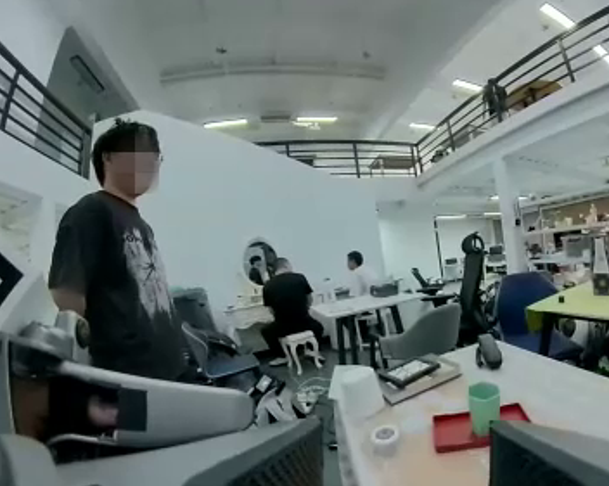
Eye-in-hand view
How far away from the viewer does point column 329, row 345 sit, in m? Return JSON. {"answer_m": 3.0}
Which one is closer to the lens, point column 217, row 251 or point column 250, row 66, in this image? Return JSON. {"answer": "point column 217, row 251"}
At which pixel can you see any cup, and how far away, in m? Return JSON. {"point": [481, 405], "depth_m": 0.3}
